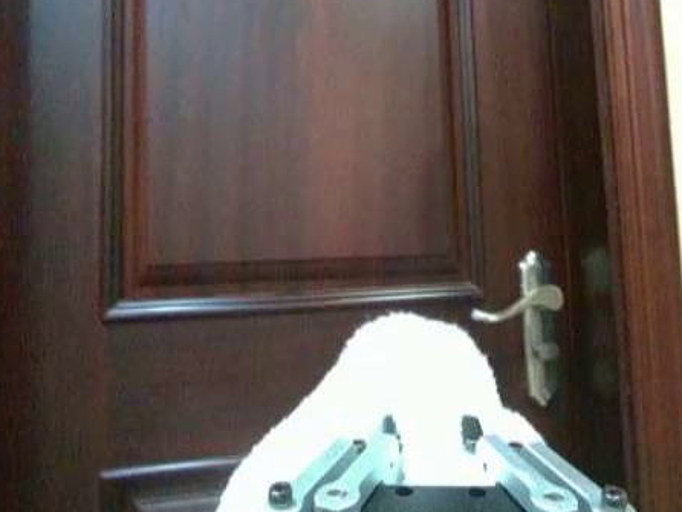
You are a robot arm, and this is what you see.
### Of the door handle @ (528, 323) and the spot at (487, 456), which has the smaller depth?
the spot at (487, 456)

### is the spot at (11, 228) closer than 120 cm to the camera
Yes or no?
yes

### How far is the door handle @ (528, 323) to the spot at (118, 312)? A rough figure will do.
about 48 cm

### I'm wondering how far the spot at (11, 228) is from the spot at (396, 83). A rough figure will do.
about 45 cm

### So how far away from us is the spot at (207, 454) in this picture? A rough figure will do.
about 57 cm

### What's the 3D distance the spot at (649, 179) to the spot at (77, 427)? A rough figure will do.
about 65 cm

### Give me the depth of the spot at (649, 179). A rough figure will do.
about 52 cm

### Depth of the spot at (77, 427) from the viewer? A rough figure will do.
about 57 cm

